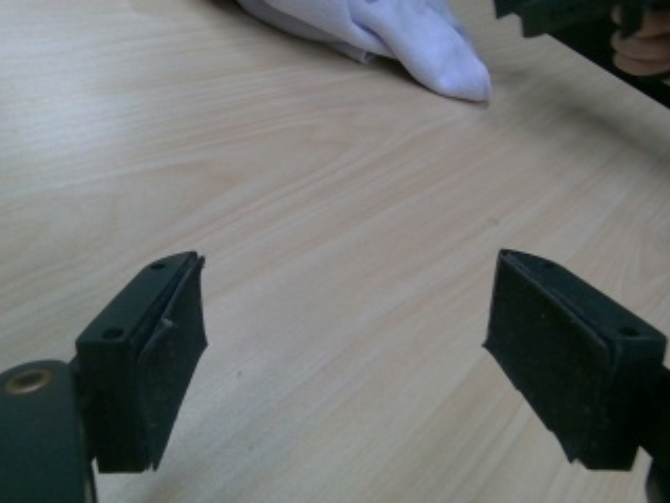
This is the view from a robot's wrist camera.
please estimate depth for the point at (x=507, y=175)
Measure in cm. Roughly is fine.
Around 31 centimeters
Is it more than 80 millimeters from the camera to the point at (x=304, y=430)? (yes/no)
Yes
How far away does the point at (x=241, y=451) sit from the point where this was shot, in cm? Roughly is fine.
Around 14 centimeters
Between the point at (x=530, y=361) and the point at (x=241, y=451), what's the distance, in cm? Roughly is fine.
Around 9 centimeters
